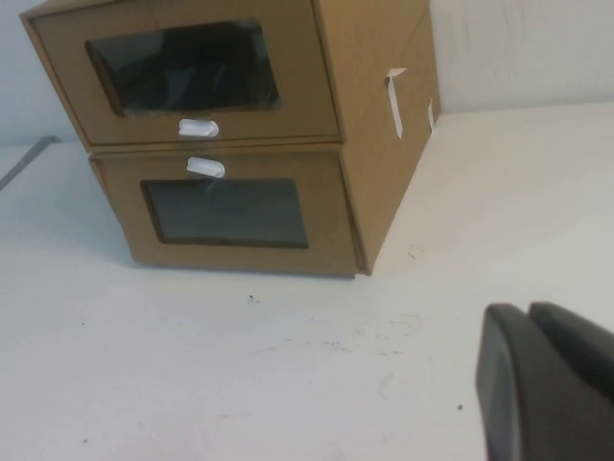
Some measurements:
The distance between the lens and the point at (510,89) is 76.8 centimetres.
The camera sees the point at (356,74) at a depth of 49.9 centimetres.
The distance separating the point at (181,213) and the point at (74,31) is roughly 20.0 centimetres.
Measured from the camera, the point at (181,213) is 61.4 centimetres away.
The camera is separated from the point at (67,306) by 65.5 centimetres.
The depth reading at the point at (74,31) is 51.4 centimetres.
